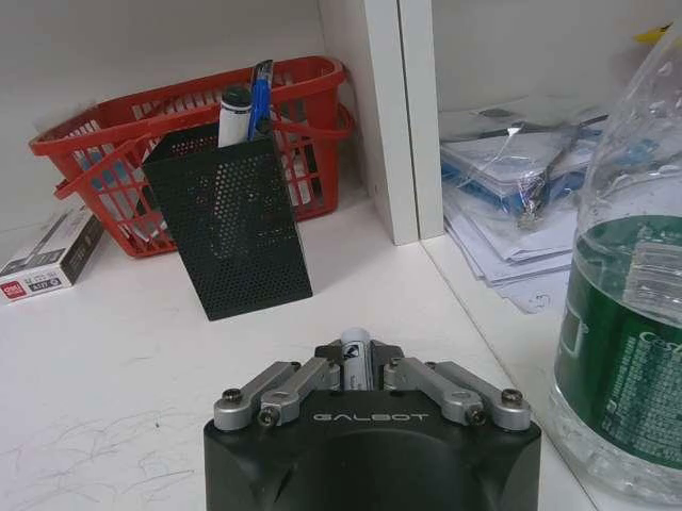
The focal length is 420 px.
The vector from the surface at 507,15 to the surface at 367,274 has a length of 37.1 cm.
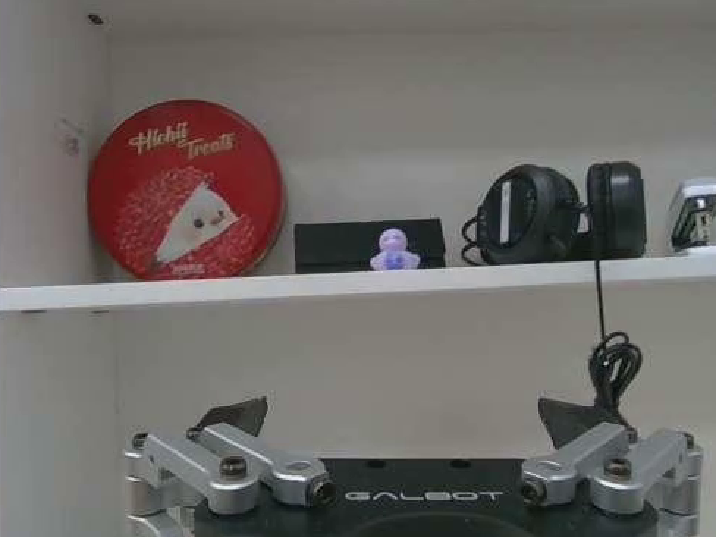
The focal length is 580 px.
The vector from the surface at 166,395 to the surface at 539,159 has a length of 55.2 cm.
